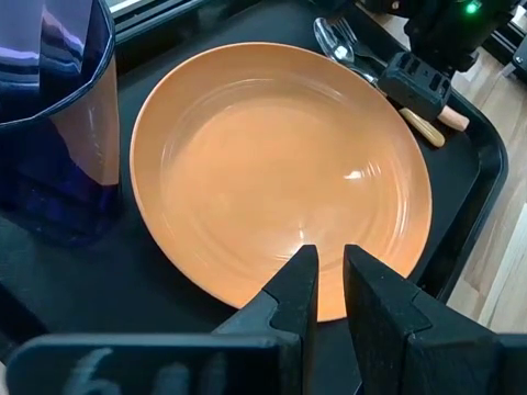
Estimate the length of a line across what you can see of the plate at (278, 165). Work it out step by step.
Real span: about 24.5 cm
Edge pixels: (131, 156), (430, 203)
Span in pixels = sqrt((430 - 131)^2 + (203 - 156)^2) = 303 px
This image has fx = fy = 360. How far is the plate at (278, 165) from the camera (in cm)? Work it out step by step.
Depth = focal length * real span / span in pixels = 360 * 24.5 / 303 = 29.1 cm
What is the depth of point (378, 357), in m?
0.077
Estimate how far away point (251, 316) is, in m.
0.063
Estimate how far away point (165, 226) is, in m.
0.245
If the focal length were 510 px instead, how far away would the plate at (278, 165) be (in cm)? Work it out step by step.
Depth = focal length * real span / span in pixels = 510 * 24.5 / 303 = 41.2 cm
